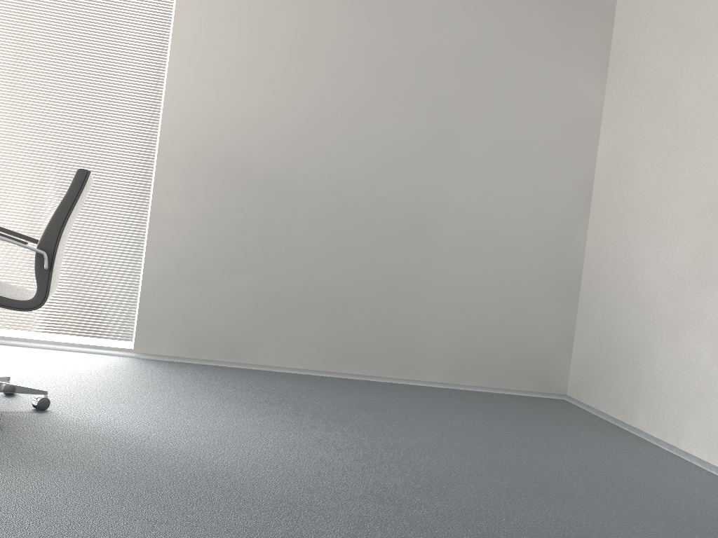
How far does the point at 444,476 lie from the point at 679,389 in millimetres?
1674

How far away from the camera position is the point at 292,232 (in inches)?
169

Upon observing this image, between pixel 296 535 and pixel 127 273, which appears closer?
pixel 296 535

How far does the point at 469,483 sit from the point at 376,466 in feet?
1.22

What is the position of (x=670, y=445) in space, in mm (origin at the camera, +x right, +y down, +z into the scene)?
(1699, 961, 3390)

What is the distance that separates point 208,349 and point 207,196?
3.39ft

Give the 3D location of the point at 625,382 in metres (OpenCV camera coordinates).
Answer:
(1.67, 0.71, 3.89)

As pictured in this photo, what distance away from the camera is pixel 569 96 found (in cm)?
454

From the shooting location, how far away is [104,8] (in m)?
4.14

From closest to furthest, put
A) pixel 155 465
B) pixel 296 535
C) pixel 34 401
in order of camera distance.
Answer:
1. pixel 296 535
2. pixel 155 465
3. pixel 34 401

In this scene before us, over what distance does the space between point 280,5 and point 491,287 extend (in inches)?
96.5

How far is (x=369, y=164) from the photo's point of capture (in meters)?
4.34

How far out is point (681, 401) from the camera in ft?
11.0

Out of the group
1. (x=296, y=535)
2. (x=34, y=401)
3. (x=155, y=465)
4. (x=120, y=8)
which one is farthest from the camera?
(x=120, y=8)

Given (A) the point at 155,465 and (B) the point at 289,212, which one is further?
(B) the point at 289,212

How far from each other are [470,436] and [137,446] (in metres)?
1.62

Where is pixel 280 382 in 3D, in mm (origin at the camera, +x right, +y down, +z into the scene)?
(-497, 714, 3921)

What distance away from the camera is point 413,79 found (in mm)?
4371

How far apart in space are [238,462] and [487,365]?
2.57 m

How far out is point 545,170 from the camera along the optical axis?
14.9ft

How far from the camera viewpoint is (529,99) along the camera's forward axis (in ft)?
14.7

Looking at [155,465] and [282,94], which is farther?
[282,94]

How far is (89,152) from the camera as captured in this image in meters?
4.15
